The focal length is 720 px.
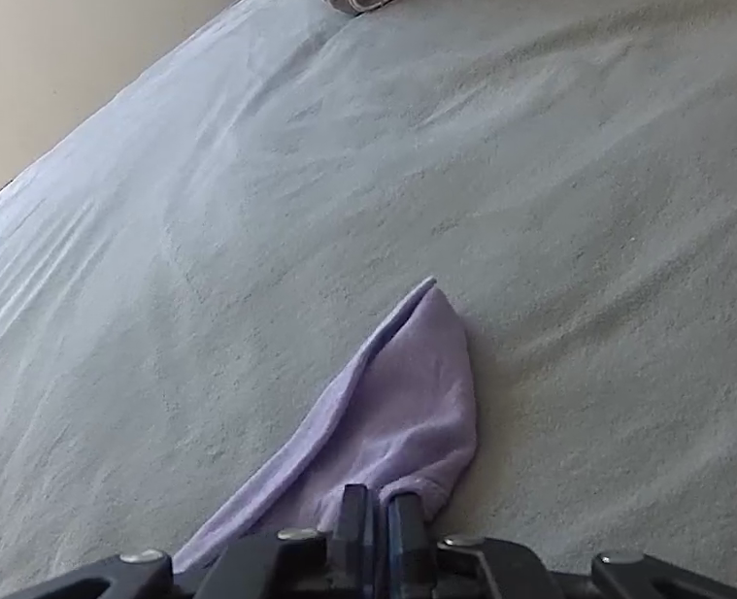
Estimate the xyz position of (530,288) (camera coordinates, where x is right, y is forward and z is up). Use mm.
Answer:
(48, 210, 3)

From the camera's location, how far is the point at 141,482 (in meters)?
0.251

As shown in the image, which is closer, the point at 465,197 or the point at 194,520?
the point at 194,520

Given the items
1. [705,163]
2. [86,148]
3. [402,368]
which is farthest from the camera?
[86,148]

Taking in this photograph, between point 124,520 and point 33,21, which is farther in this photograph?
point 33,21

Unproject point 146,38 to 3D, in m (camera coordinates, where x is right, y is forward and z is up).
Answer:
(-0.683, 2.052, 0.806)

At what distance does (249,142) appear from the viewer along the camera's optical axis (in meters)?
0.471

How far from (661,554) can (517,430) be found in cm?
5.2

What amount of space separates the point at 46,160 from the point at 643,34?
1.065 meters

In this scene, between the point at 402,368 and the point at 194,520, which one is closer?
the point at 402,368

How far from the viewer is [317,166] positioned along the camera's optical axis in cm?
37.0

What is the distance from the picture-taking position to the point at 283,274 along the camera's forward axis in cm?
30.4

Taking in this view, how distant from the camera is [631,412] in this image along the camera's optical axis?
0.521 ft

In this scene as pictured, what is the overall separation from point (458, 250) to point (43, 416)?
0.237m

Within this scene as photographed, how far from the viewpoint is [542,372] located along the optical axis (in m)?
0.183

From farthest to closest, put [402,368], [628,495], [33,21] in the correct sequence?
[33,21], [402,368], [628,495]

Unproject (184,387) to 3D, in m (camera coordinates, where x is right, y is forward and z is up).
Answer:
(-0.074, 0.283, -0.035)

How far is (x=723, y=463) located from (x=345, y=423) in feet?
0.290

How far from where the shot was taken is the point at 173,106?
0.741 m

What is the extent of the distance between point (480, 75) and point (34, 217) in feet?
1.959

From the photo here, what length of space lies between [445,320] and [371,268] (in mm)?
88

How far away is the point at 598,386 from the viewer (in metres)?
0.170

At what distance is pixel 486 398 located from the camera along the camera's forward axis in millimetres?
185
